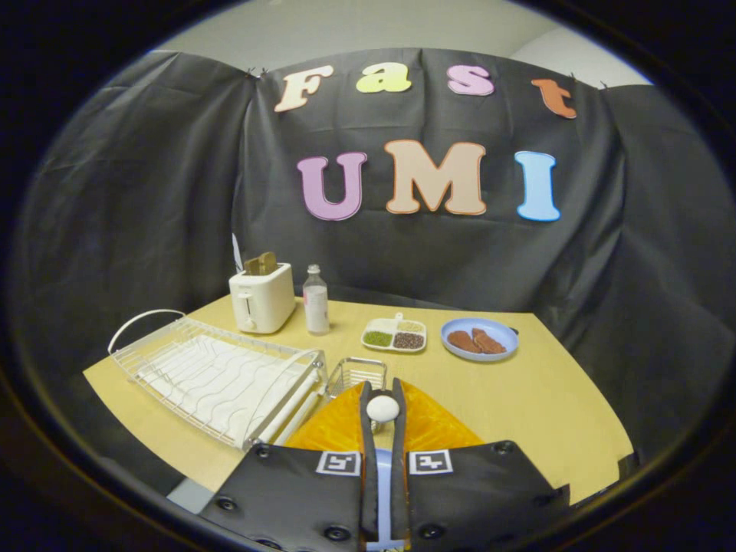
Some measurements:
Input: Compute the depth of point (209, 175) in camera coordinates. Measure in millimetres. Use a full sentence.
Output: The distance from the camera to point (209, 175) is 812mm.
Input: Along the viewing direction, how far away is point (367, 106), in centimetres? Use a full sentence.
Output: Relative to the camera, point (367, 106) sits at a depth of 76.2cm.
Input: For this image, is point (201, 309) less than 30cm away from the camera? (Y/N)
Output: N
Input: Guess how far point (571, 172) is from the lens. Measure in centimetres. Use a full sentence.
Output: Along the camera's viewing axis, point (571, 172) is 62.8cm out.
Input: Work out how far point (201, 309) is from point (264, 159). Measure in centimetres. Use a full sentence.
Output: A straight line from point (201, 309) to point (264, 159) would be 74.5cm long.
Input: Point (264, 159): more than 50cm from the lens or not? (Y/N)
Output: Y
